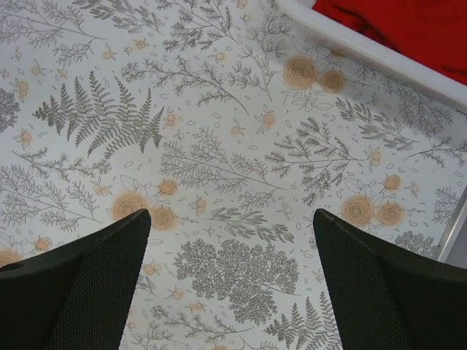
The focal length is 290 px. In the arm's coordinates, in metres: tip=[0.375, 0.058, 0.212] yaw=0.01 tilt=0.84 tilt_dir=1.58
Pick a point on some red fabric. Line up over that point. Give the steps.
Red fabric: pixel (424, 29)
Where the gripper would land: (232, 188)
Offset right in the picture ~ 0.211 m
Offset up in the picture ~ 0.177 m
Picture right, in the arm's axes = (cos(yaw), sin(yaw)) = (cos(0.01), sin(0.01)) = (1.000, 0.010)
Picture up, in the arm's axes = (-sin(yaw), cos(yaw)) = (-0.010, 1.000)
Move = offset right * picture right + offset up * picture up = 0.211 * (1.000, 0.010) + 0.177 * (-0.010, 1.000) = (0.209, 0.179) m
Goal = tip + move = (0.375, 0.058) + (0.209, 0.179) = (0.584, 0.237) m
Distance to move = sqrt(0.209**2 + 0.179**2) = 0.275 m
Lined up already (within 0.02 m)? 0.275 >= 0.02, so no
